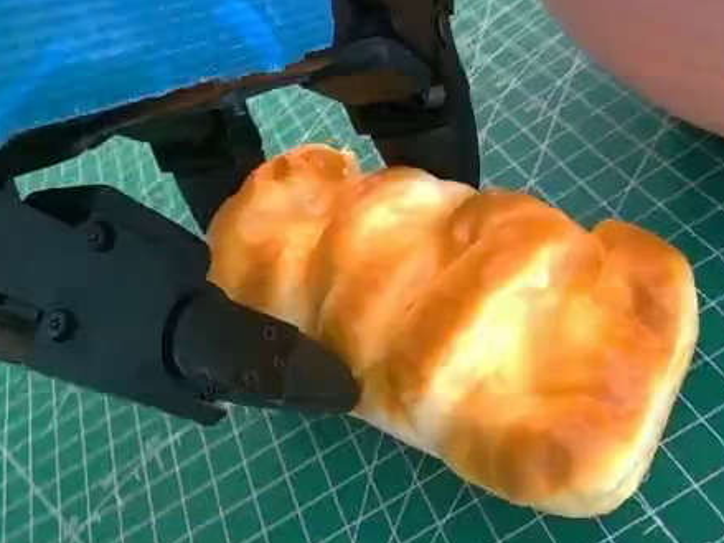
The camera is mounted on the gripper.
<question>Straight-line distance, point 294,228 to the bread @ 482,335? If it isn't there, say 'absent'.</question>
<answer>1.6 inches</answer>
<question>For this image, determine the depth of point 538,322.</question>
<answer>4.4 inches</answer>
<question>Point 432,469 nearer to the lens than point 525,98? Return a boolean.</question>
<answer>true</answer>
